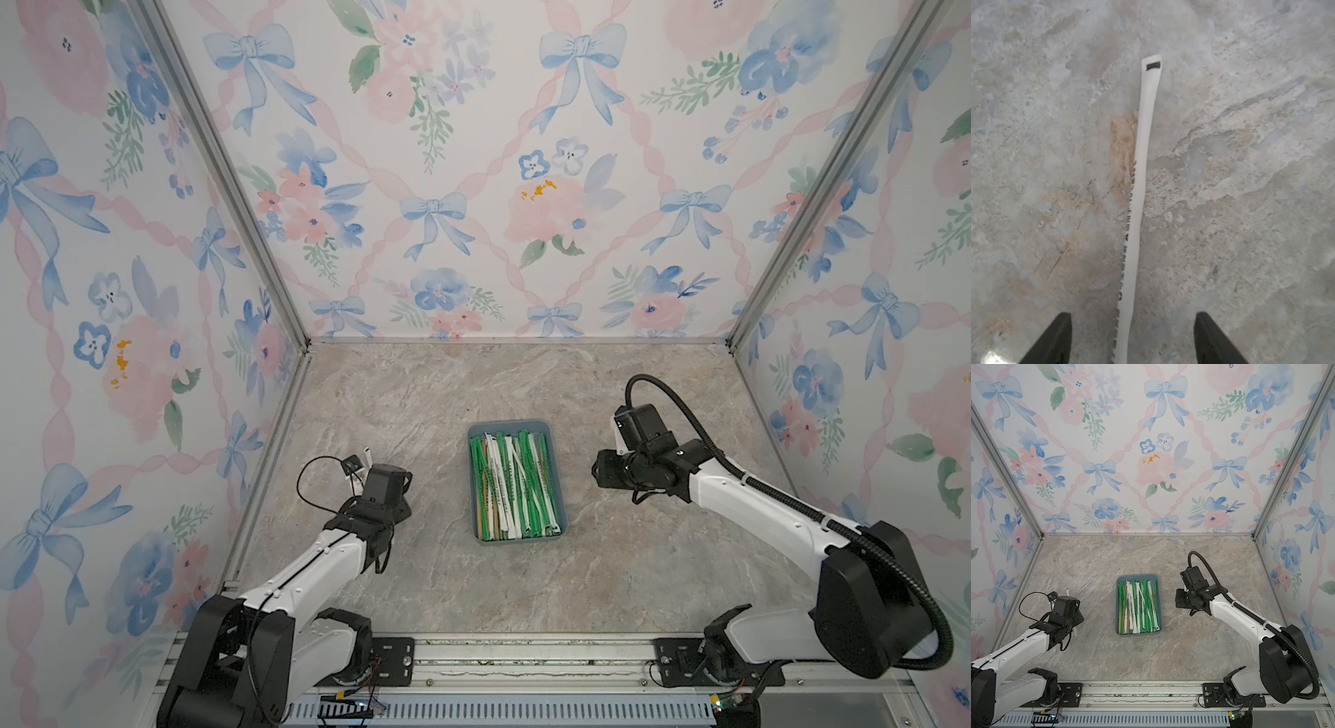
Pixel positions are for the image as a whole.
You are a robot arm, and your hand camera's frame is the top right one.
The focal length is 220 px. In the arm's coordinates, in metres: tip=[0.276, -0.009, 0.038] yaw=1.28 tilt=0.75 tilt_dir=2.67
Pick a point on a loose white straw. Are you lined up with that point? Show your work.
Loose white straw: at (1137, 199)
Where the gripper would land if lowered vertically: (1128, 309)
Offset right in the picture ≈ 0.004 m
Offset up in the picture ≈ 0.056 m
Picture right, in the arm's axes = (cos(yaw), sin(yaw)) = (cos(1.28), sin(1.28)) = (0.287, 0.958)
Picture up, in the arm's axes = (-sin(yaw), cos(yaw)) = (-0.958, 0.287)
Move = offset right * picture right + offset up * picture up = 0.004 * (0.287, 0.958) + 0.056 * (-0.958, 0.287) = (-0.052, 0.020) m
Target = tip + move = (0.276, -0.009) + (-0.052, 0.020) = (0.224, 0.011) m
Distance to move = sqrt((-0.052)^2 + 0.020^2) = 0.056 m
Lined up (within 0.02 m)? 0.056 >= 0.02, so no
